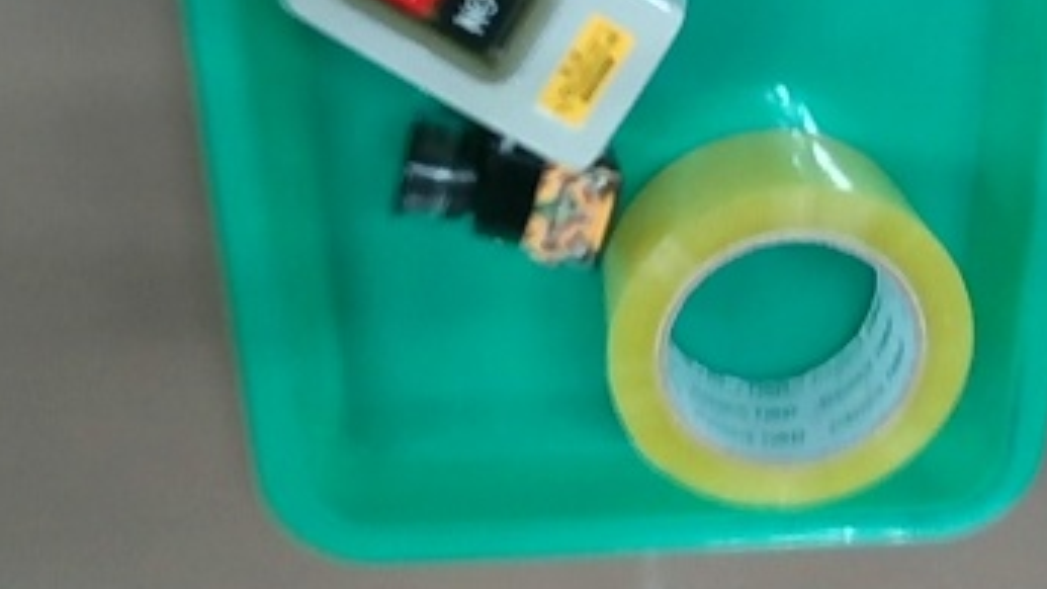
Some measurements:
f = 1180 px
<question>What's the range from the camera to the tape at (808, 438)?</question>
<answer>Depth: 14.9 inches.</answer>
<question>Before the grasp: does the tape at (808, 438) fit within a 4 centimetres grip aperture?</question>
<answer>No.</answer>
